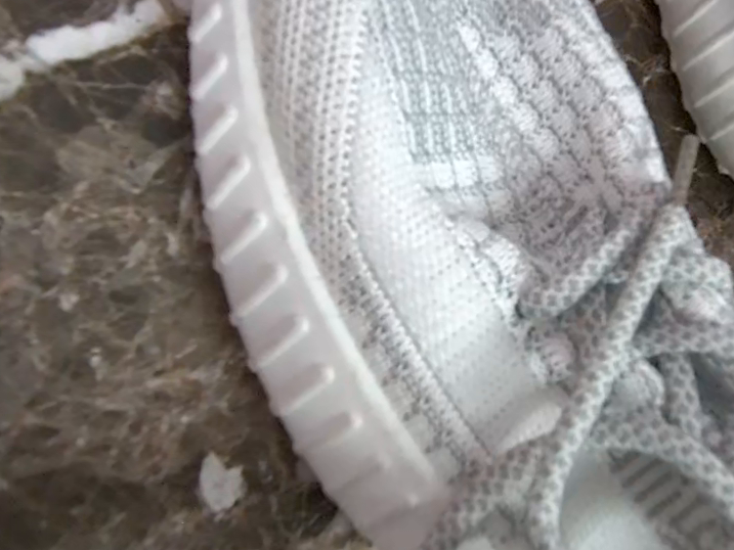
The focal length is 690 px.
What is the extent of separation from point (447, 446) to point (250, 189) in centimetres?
4.9

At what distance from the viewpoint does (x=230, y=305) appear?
12.0cm

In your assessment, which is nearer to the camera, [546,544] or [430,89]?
[546,544]

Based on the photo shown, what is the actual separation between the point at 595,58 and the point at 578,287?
0.150ft

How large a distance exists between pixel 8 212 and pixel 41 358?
2.2 cm

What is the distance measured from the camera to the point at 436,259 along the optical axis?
10.8 centimetres

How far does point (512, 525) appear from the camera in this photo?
101 mm

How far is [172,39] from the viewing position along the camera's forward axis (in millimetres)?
137

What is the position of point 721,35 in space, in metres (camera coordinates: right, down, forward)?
(0.096, -0.061, 0.171)

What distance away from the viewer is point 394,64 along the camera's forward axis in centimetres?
11.8

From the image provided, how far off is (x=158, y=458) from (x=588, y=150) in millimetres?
89

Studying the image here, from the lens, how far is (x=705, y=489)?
0.318 ft

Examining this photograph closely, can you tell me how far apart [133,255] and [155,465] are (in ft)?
0.109

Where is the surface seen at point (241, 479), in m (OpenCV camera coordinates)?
(-0.020, 0.033, 0.126)

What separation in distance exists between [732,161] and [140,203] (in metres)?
0.153

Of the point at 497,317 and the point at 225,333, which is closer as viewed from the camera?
the point at 497,317

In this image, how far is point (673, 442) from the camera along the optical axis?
0.328ft

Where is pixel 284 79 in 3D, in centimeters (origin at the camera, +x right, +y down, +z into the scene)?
(-1.2, -2.9, 11.4)

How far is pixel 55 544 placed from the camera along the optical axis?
0.115 metres

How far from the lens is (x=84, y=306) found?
12.3 centimetres

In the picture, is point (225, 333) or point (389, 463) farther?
point (225, 333)
